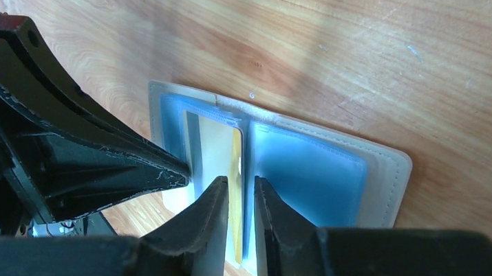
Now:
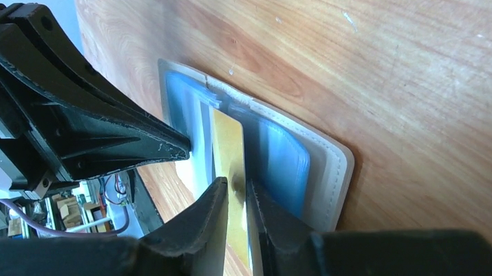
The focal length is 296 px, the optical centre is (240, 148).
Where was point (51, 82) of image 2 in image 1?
[45, 109]
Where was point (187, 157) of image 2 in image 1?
[186, 184]
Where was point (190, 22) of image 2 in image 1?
[194, 43]
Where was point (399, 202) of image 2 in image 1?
[465, 217]
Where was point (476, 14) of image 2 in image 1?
out of view
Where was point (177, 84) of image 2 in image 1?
[175, 106]
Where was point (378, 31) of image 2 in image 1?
[449, 64]
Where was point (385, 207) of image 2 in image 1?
[449, 222]
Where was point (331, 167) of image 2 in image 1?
[387, 188]
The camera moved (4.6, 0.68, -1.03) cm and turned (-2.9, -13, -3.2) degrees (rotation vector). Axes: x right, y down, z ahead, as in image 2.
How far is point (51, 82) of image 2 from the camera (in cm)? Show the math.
Same point in image 1: (45, 109)
Lens distortion: small
Without the rotation = (45, 109) rotated by (2.9, 13, 3.2) degrees = (131, 91)
Shift in x = 131 - 51 = 80 px
Pixels from centre = 131 - 240 = -109 px
Depth = (focal length * move right - pixels from centre * move ahead) / shift = (296 * 4.6 - (-109) * (-1.03)) / 80 = (1361.6 - 112.27) / 80 = 1249.33 / 80 = 15.6 cm
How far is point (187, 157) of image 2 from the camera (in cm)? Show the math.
Same point in image 1: (186, 184)
Lens distortion: small
Without the rotation = (186, 184) rotated by (2.9, 13, 3.2) degrees = (252, 167)
Shift in x = 252 - 187 = 65 px
Pixels from centre = 252 - 240 = 12 px
Depth = (focal length * move right - pixels from centre * move ahead) / shift = (296 * 4.6 - 12 * (-1.03)) / 65 = (1361.6 - (-12.36)) / 65 = 1373.96 / 65 = 21.1 cm
